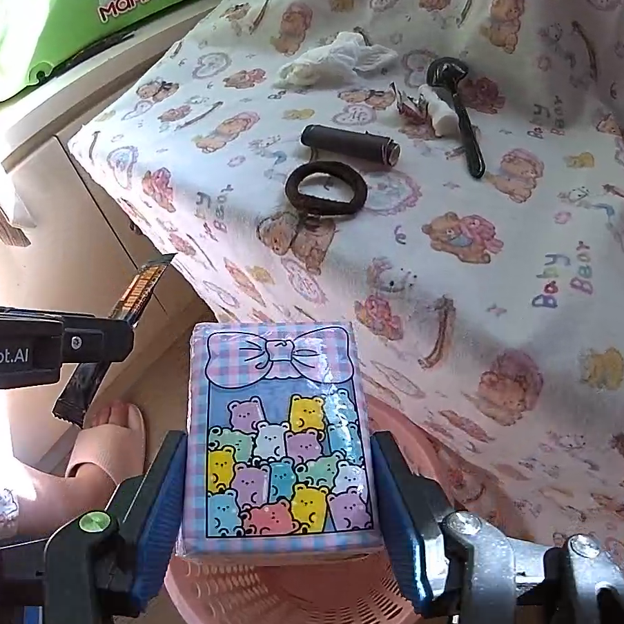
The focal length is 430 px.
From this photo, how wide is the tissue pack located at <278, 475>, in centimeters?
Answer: It measures about 4.9 centimeters.
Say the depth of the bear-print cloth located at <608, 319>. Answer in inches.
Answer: Close to 4.9 inches.
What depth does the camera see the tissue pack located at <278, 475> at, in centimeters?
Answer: About 10.6 centimeters.
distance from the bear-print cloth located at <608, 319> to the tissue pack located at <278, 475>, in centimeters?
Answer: About 13.3 centimeters apart.
